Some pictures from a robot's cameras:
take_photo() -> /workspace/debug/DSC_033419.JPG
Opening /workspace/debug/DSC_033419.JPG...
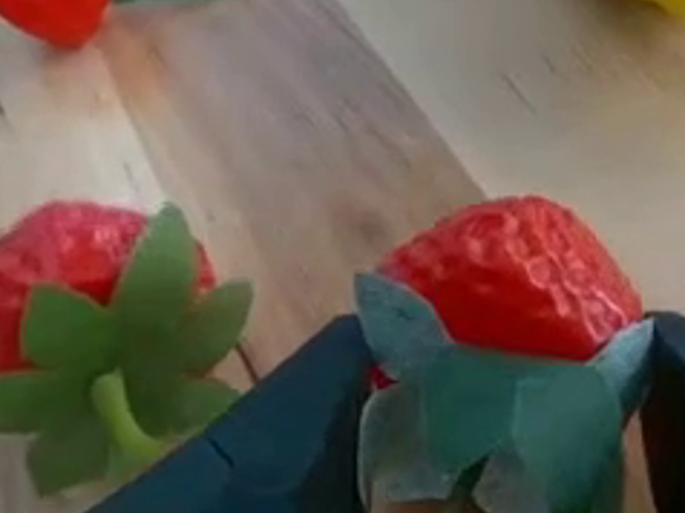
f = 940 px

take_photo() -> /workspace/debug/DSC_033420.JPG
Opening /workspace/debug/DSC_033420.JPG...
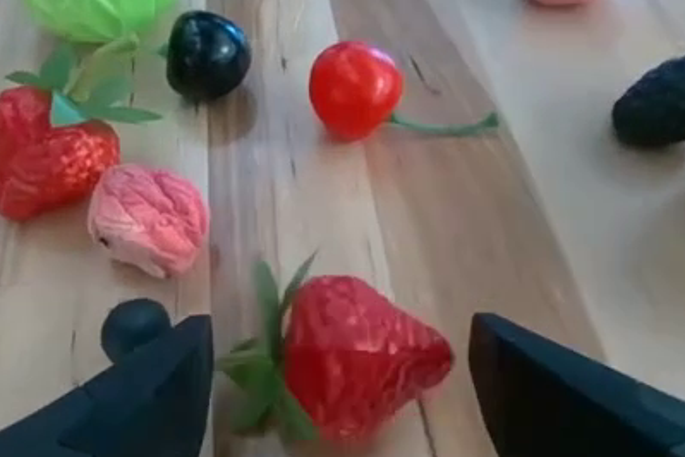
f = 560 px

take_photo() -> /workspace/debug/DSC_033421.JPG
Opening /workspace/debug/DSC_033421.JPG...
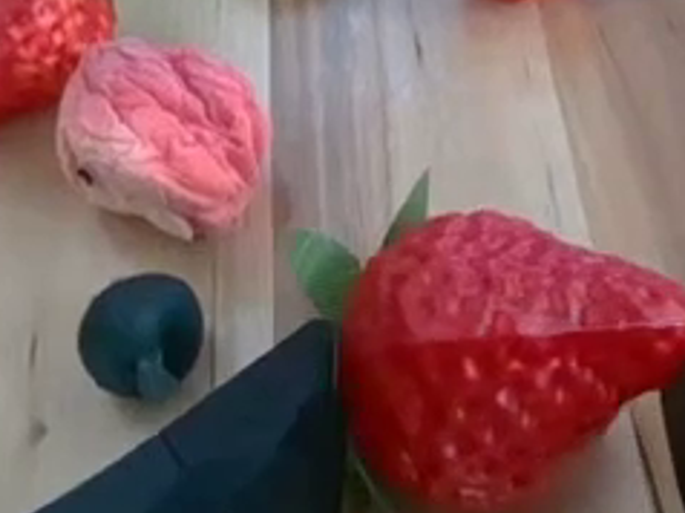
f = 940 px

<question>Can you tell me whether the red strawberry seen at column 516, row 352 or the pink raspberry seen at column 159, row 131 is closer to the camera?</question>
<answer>red strawberry</answer>
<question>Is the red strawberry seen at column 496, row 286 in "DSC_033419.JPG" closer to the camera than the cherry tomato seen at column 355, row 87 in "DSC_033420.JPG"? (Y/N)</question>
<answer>Y</answer>
